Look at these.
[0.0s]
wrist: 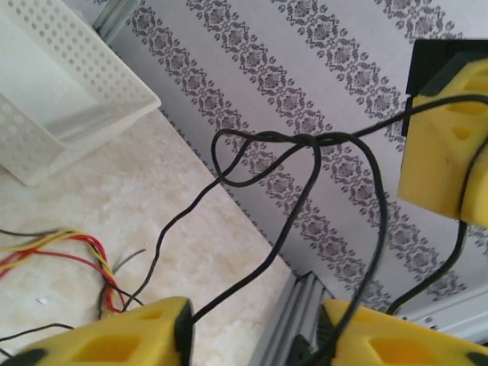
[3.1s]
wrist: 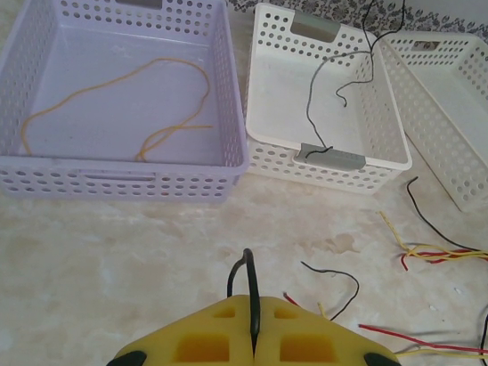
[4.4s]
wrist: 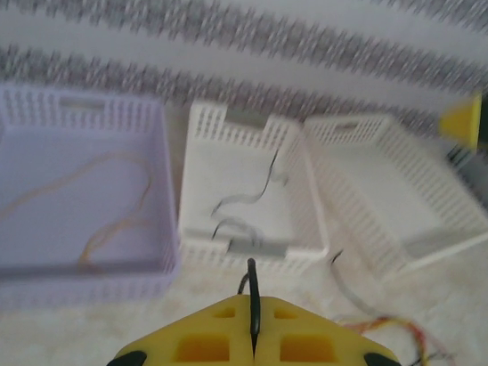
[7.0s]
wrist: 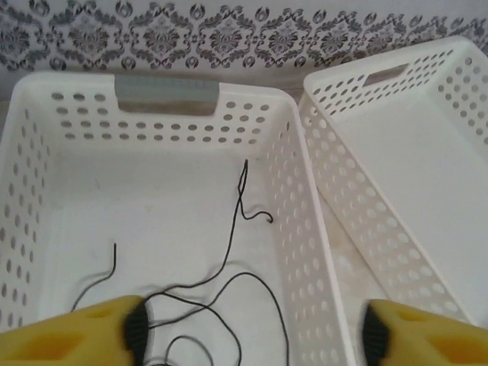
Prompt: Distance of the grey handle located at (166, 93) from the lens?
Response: Around 27.6 cm.

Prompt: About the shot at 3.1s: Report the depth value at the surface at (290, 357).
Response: 7.3 cm or so.

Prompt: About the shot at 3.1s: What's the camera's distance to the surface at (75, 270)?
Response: 34.3 cm or so.

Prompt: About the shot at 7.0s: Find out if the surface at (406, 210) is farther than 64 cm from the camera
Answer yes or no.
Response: No.

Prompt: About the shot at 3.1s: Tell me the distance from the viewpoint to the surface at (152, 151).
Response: Roughly 44.1 cm from the viewpoint.

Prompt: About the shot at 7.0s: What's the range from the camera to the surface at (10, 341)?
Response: Depth: 6.8 cm.

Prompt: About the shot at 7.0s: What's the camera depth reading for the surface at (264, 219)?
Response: I'd say 32.4 cm.

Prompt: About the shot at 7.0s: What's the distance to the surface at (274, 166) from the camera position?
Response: Its depth is about 32.0 cm.

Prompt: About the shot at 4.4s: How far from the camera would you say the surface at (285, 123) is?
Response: Estimated at 66.4 cm.

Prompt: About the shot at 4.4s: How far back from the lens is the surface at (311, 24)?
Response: Estimated at 61.2 cm.

